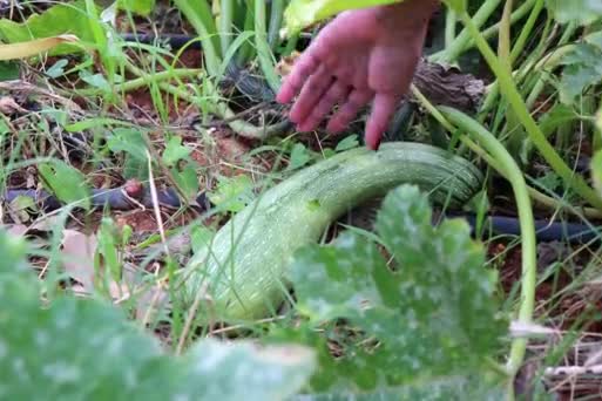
Grasp planning: width of the large green leaf near (408, 296)?
=> About 0.18 metres
How wide is the zucchini near (308, 219), so I know how far to open the claw?
=> About 0.08 metres
Find the real distance, not the image one, between the black irrigation hose near (495, 222) and the plant stem near (529, 119).
=> About 0.16 metres
From where the camera stands, is the black irrigation hose near (495, 222) or the large green leaf near (408, 296) closer?
=> The large green leaf
How much is the distance from the zucchini near (308, 219) to the large green leaf near (408, 296)?
=> About 0.47 metres
What's the distance from my viewpoint to the dead leaf near (79, 257)?
=> About 1.41 metres
